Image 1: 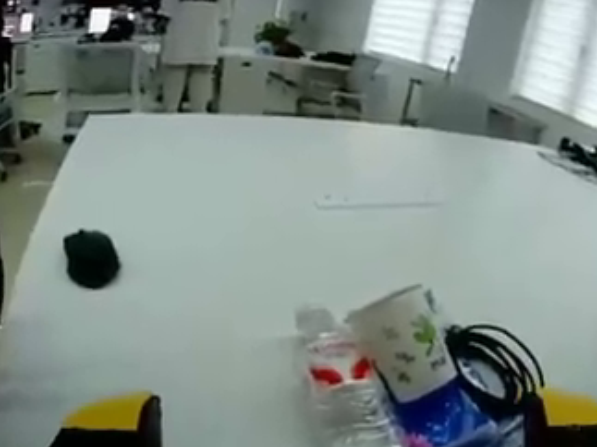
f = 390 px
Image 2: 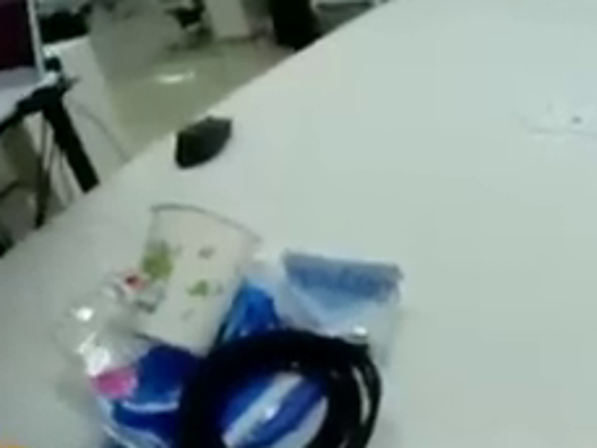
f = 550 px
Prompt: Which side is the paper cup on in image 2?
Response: left

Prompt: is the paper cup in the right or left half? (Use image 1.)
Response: right

